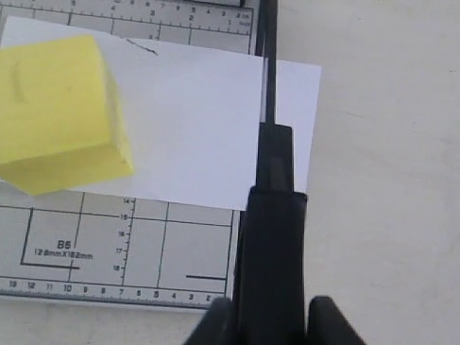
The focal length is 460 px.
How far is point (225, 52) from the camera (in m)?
0.304
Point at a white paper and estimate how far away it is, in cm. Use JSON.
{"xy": [191, 98], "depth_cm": 29.6}
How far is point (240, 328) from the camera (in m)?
0.102
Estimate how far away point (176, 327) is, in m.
0.304
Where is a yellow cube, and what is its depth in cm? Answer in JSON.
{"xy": [50, 128], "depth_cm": 22.6}
